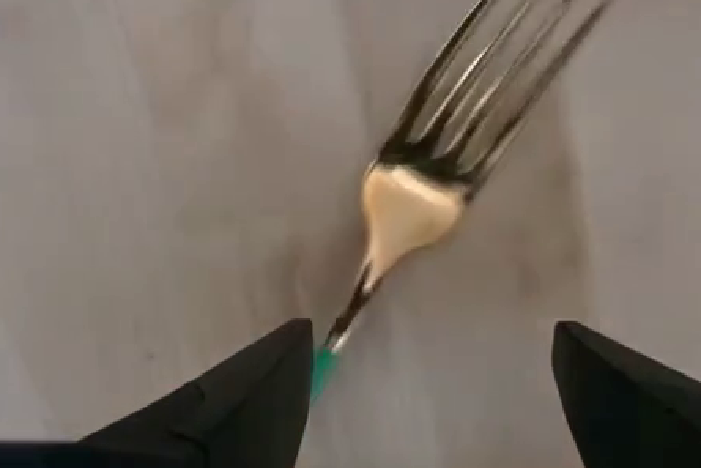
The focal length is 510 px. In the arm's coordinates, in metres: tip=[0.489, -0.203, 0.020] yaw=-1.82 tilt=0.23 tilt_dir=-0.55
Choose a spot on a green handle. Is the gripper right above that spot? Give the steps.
Green handle: at (325, 360)
Where the gripper would land: (423, 314)
Error right in the picture: about -0.025 m
Error up in the picture: about -0.012 m
Picture right, in the arm's axes = (cos(yaw), sin(yaw)) = (cos(-1.82), sin(-1.82)) = (-0.247, -0.969)
Picture up, in the arm's axes = (-sin(yaw), cos(yaw)) = (0.969, -0.247)
Move = error right * picture right + error up * picture up = -0.025 * (-0.247, -0.969) + (-0.012) * (0.969, -0.247) = (-0.005, 0.027) m
Goal = tip + move = (0.489, -0.203) + (-0.005, 0.027) = (0.484, -0.176) m
Length of the move = sqrt((-0.005)^2 + 0.027^2) = 0.027 m
Lined up (within 0.02 m)? 0.027 >= 0.02, so no
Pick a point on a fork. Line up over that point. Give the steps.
Fork: at (443, 147)
Where the gripper would land: (423, 314)
Error right in the picture: about 0.004 m
Error up in the picture: about 0.041 m
Picture right, in the arm's axes = (cos(yaw), sin(yaw)) = (cos(-1.82), sin(-1.82)) = (-0.247, -0.969)
Picture up, in the arm's axes = (-sin(yaw), cos(yaw)) = (0.969, -0.247)
Move = error right * picture right + error up * picture up = 0.004 * (-0.247, -0.969) + 0.041 * (0.969, -0.247) = (0.039, -0.014) m
Goal = tip + move = (0.489, -0.203) + (0.039, -0.014) = (0.528, -0.217) m
Length of the move = sqrt(0.039^2 + (-0.014)^2) = 0.041 m
Lined up before the move (within 0.02 m)? 0.041 >= 0.02, so no
